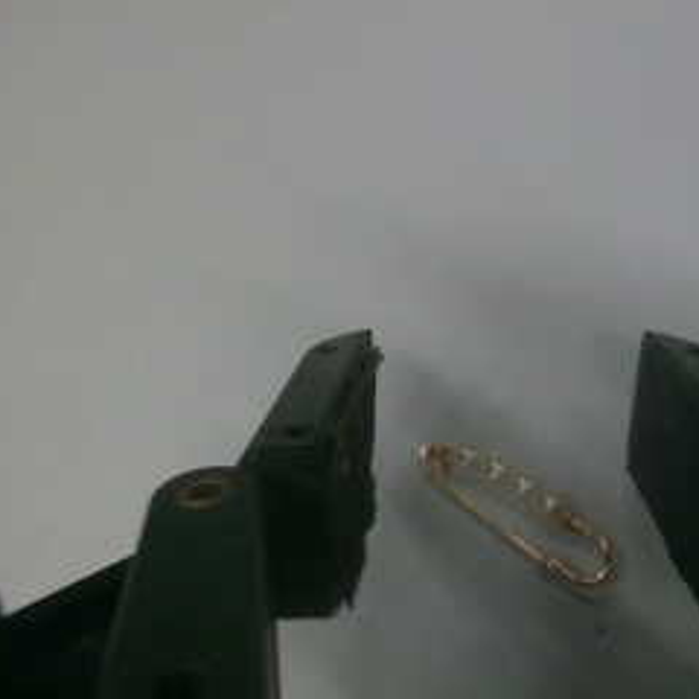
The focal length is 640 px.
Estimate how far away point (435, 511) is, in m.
0.115
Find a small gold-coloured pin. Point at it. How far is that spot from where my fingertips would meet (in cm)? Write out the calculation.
Where the fingertips would meet: pixel (491, 386), depth ≈ 11.2 cm
Small gold-coloured pin: pixel (441, 458), depth ≈ 11.9 cm
Ahead = object depth − fingertip depth = 11.9 − 11.2 = 0.7 cm
Right of the fingertips ≈ -0.9 cm
Down from the fingertips ≈ 1.4 cm
Straight-line distance = √(ahead² + right² + down²) = √(0.7² + (-0.9)² + 1.4²) = 1.8 cm
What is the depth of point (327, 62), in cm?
17.9
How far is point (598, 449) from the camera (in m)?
0.117
